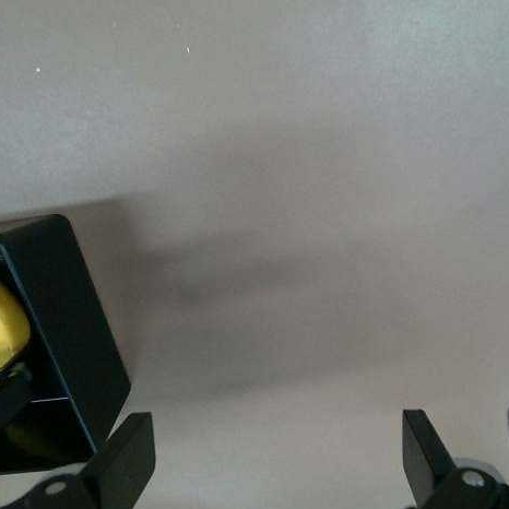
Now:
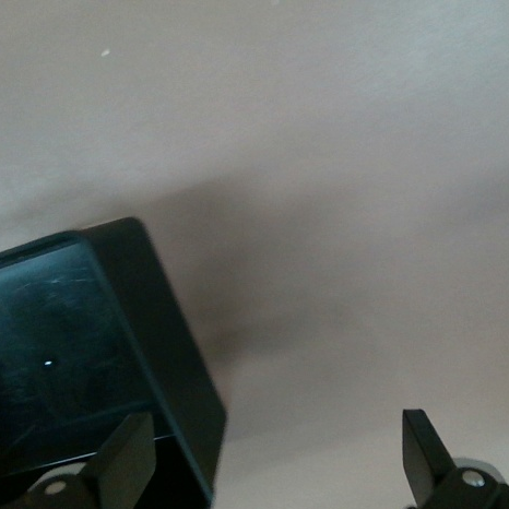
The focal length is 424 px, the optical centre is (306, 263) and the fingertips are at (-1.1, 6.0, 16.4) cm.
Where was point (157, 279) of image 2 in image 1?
[75, 270]
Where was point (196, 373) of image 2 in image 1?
[105, 352]
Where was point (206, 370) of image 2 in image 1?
[117, 348]
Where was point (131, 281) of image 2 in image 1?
[45, 275]
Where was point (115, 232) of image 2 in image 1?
[36, 231]
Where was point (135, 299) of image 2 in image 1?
[47, 291]
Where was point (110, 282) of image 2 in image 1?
[22, 280]
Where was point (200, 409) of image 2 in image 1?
[102, 380]
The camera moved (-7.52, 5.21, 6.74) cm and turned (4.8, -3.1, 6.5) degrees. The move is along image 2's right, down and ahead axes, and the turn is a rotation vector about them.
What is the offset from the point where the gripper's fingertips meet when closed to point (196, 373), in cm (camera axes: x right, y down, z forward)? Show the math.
Match in image 1: (105, 352)
Lens distortion: small
With the camera's turn undone = (105, 352) rotated by (-4.8, 3.1, -6.5) degrees = (141, 408)
Disparity in x = 141 - 196 = -55 px
Pixels from centre = 141 - 306 = -165 px
Depth = (focal length × move right - pixels from centre × move ahead) / disparity = (424 × (-7.52) - (-165) × 6.74) / (-55) = (-3188.48 - (-1112.1)) / (-55) = -2076.38 / (-55) = 37.8 cm
Right of the camera = (x - centre x) × depth / focal length = (196 - 306) × 37.8 / 424 = -9.8 cm
Down from the camera = (y - centre y) × depth / focal length = (373 - 263) × 37.8 / 424 = 9.8 cm
Offset = (right, down, depth) - fingertips = (-9.8, 9.8, 37.8) - (-1.1, 6.0, 16.4) = (-8.7, 3.8, 21.4) cm
Would closing now pinch that exact spot? no
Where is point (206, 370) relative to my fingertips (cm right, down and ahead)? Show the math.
Match in image 1: (117, 348)
Lens distortion: small
With the camera's turn undone = (117, 348) rotated by (-4.8, 3.1, -6.5) degrees = (153, 403)
Disparity in x = 153 - 206 = -53 px
Pixels from centre = 153 - 306 = -153 px
Depth = (focal length × move right - pixels from centre × move ahead) / disparity = (424 × (-7.52) - (-153) × 6.74) / (-53) = (-3188.48 - (-1031.22)) / (-53) = -2157.26 / (-53) = 40.7 cm
Right of the camera = (x - centre x) × depth / focal length = (206 - 306) × 40.7 / 424 = -9.6 cm
Down from the camera = (y - centre y) × depth / focal length = (370 - 263) × 40.7 / 424 = 10.3 cm
Offset = (right, down, depth) - fingertips = (-9.6, 10.3, 40.7) - (-1.1, 6.0, 16.4) = (-8.5, 4.3, 24.3) cm
Would closing now pinch that exact spot? no
